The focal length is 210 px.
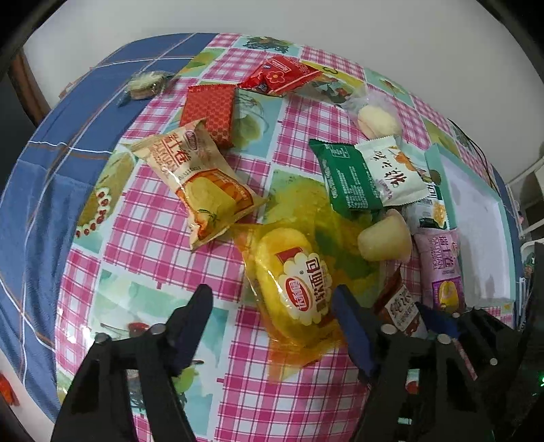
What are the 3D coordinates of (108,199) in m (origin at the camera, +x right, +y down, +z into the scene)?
(-0.149, -0.031, 0.147)

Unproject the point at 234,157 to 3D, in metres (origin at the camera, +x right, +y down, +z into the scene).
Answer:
(-0.033, -0.068, 0.178)

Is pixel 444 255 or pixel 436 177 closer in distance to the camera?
pixel 444 255

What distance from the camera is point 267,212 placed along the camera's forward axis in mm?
168

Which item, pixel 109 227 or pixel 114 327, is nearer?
pixel 114 327

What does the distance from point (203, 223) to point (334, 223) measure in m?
0.11

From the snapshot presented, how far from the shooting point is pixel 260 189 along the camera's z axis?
0.17m

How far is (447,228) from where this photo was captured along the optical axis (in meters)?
0.17

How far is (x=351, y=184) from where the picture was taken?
0.16 meters

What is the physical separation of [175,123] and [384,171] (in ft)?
0.72

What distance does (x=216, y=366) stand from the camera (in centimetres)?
12.4

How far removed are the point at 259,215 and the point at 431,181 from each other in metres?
0.25

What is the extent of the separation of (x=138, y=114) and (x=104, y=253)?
0.17 m

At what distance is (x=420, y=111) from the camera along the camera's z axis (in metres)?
0.28

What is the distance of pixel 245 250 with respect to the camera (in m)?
0.15

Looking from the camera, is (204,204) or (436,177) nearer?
(204,204)

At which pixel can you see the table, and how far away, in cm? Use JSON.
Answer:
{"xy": [143, 245], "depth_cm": 14.2}

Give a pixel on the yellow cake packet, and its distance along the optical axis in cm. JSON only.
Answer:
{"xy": [299, 286], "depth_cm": 11.1}

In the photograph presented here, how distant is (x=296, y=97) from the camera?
0.22 m
